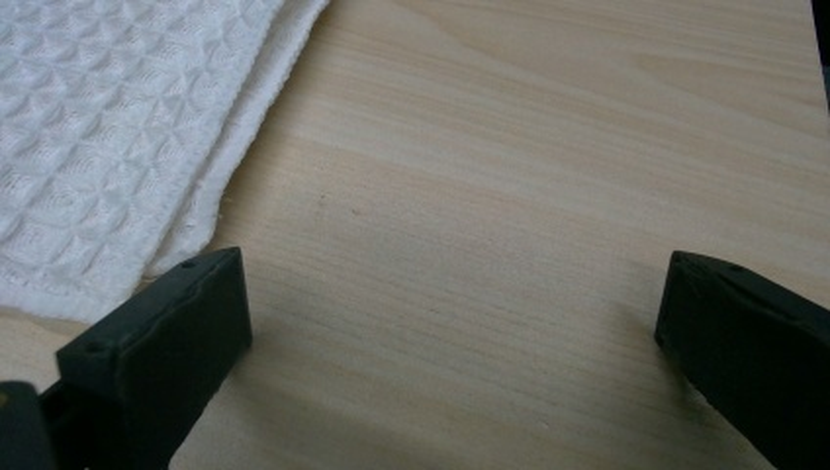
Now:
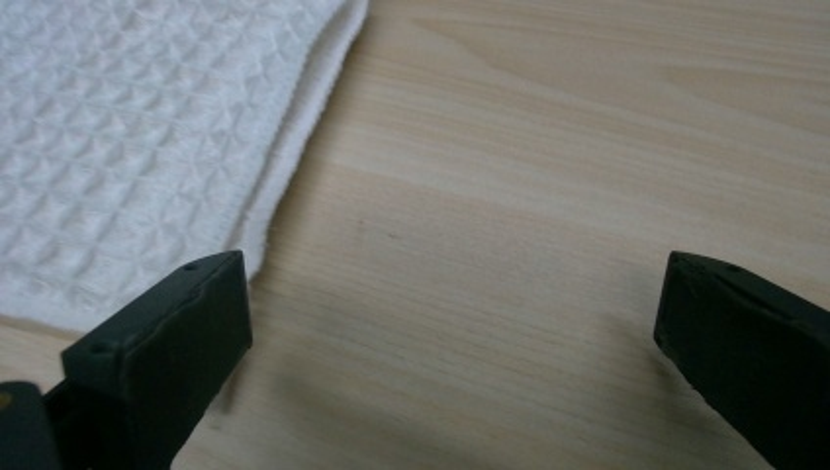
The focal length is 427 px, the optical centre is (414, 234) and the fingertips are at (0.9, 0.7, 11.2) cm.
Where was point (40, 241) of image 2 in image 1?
out of view
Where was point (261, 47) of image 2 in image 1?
[223, 13]
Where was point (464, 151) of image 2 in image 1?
[434, 129]
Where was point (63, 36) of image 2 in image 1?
out of view
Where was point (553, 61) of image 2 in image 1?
[526, 44]
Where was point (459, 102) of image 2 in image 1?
[429, 80]
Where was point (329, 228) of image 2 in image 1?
[288, 201]
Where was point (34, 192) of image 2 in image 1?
out of view
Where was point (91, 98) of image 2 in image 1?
[29, 55]
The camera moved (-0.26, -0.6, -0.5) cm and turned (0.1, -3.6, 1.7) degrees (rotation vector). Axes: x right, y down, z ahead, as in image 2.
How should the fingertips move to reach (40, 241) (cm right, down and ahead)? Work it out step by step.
Match in image 1: out of view, so can't triangulate
Estimated depth ≈ 12.2 cm
Right of the camera = (x - centre x) * depth / focal length = (40 - 414) * 12.2 / 427 = -10.7 cm
Down from the camera = (y - centre y) * depth / focal length = (241 - 234) * 12.2 / 427 = 0.2 cm
Offset = (right, down, depth) - fingertips = (-10.7, 0.2, 12.2) - (0.9, 0.7, 11.2) = (-11.6, -0.5, 1.0) cm
Between the fingers? no
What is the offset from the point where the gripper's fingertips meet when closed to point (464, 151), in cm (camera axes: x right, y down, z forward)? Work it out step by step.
Match in image 1: (434, 129)
Lens distortion: small
With the camera's turn undone = (434, 129) rotated by (-0.1, 3.6, -1.7) degrees = (458, 128)
Disparity in y = 128 - 151 = -23 px
Pixels from centre = 128 - 234 = -106 px
Depth = (focal length * move down - pixels from centre * move ahead) / disparity = (427 * (-0.6) - (-106) * (-0.5)) / (-23) = (-256.2 - 53) / (-23) = -309.2 / (-23) = 13.4 cm
Right of the camera = (x - centre x) * depth / focal length = (464 - 414) * 13.4 / 427 = 1.6 cm
Down from the camera = (y - centre y) * depth / focal length = (151 - 234) * 13.4 / 427 = -2.6 cm
Offset = (right, down, depth) - fingertips = (1.6, -2.6, 13.4) - (0.9, 0.7, 11.2) = (0.7, -3.3, 2.2) cm
Between the fingers? no
